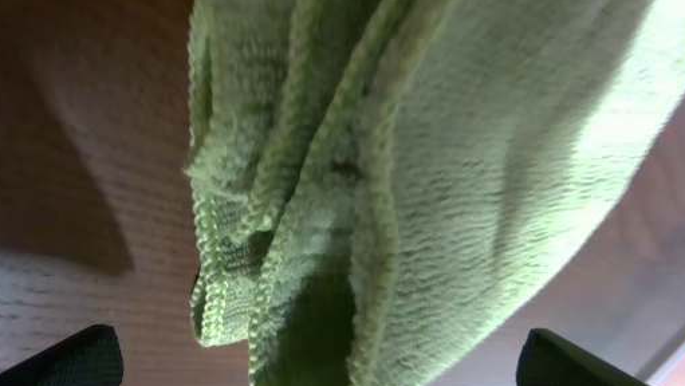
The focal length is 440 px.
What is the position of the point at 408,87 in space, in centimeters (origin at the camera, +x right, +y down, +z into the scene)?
(0.9, -1.5, 6.4)

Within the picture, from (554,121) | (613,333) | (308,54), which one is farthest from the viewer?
(613,333)

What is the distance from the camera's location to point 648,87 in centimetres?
11.9

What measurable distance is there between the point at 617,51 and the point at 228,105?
0.083m

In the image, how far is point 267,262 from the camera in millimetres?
87

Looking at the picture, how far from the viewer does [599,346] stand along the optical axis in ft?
1.681

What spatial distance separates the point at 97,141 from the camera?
8.4 centimetres

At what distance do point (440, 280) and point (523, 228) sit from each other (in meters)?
0.033

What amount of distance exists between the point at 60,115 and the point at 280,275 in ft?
0.170

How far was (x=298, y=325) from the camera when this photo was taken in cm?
9.4

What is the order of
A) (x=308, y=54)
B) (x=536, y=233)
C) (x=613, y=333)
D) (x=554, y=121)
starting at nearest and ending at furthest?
(x=308, y=54) < (x=554, y=121) < (x=536, y=233) < (x=613, y=333)

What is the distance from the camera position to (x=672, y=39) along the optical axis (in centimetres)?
11.3

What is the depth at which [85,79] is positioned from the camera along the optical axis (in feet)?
0.254

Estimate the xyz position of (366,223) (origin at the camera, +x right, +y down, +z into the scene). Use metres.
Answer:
(0.004, 0.005, 0.073)

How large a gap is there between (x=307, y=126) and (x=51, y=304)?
7.8 centimetres

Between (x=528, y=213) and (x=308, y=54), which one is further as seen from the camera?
(x=528, y=213)

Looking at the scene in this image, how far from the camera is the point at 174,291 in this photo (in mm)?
117

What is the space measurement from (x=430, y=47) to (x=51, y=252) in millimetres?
88

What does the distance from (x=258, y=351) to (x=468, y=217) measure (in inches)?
2.15

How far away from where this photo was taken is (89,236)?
0.309ft

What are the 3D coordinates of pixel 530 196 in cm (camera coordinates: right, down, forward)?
(4.4, 0.1, 10.6)

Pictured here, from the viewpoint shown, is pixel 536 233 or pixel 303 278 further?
pixel 536 233

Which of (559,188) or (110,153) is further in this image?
(559,188)
